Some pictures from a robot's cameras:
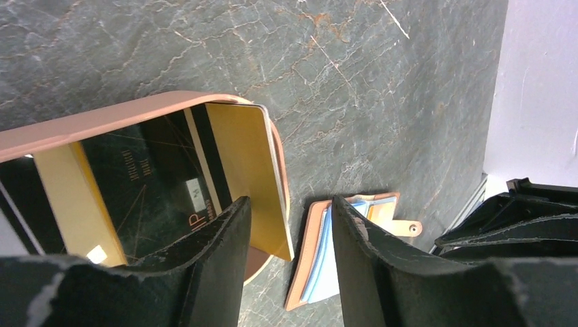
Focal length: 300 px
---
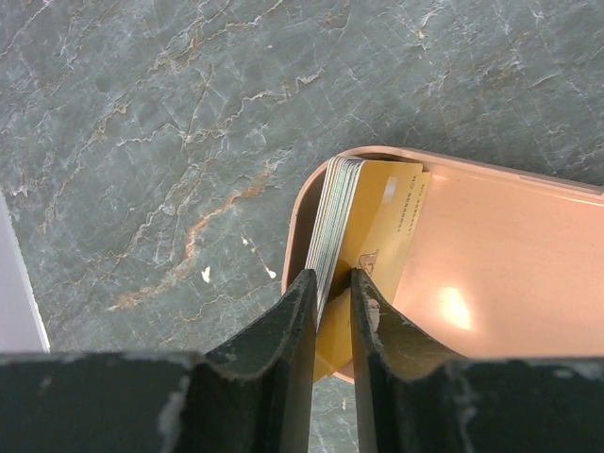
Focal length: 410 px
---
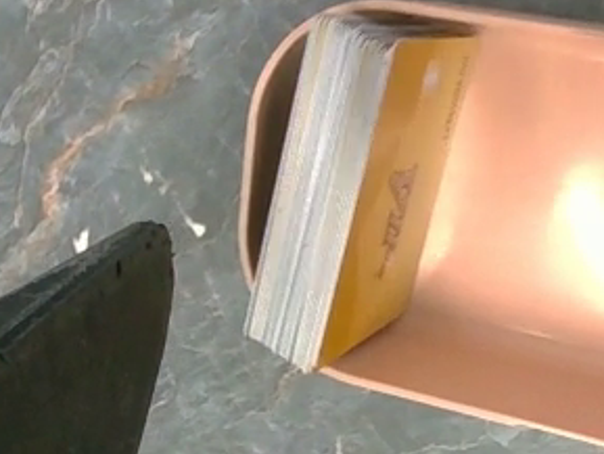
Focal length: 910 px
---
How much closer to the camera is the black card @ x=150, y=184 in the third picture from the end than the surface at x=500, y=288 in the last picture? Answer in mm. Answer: 121 millimetres
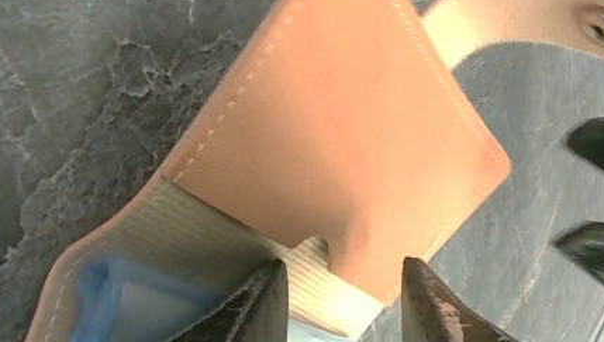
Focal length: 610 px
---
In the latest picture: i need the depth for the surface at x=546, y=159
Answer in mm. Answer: 325 millimetres
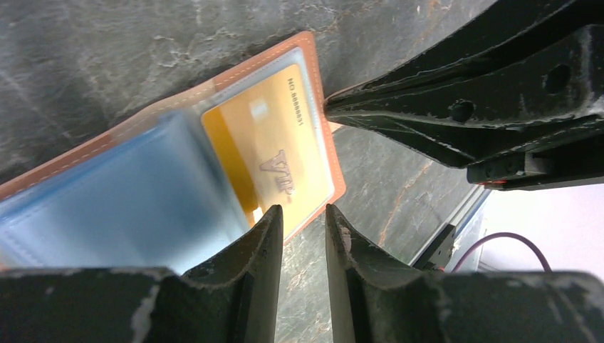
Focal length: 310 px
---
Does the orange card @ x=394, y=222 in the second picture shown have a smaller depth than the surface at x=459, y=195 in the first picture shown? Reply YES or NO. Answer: YES
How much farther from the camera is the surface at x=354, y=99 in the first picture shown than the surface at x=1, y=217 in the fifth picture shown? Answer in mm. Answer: 170 millimetres
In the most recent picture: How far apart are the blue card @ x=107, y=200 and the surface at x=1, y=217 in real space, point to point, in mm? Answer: 25 millimetres
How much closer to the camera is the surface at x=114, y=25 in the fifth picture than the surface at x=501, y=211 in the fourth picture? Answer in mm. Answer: 180 millimetres
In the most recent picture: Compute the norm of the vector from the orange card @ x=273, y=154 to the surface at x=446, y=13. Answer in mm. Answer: 205 millimetres
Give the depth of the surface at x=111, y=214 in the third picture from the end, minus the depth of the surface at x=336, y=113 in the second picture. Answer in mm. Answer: 122 millimetres
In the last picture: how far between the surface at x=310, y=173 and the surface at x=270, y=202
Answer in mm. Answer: 30 millimetres
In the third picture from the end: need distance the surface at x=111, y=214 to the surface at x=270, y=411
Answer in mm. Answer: 86 millimetres
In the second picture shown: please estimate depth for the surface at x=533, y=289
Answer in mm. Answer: 169 millimetres
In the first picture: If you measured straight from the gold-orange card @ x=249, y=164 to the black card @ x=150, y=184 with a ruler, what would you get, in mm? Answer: 49 millimetres
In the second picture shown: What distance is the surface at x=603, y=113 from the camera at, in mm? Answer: 150 millimetres
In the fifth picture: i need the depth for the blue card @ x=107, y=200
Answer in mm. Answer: 102 millimetres
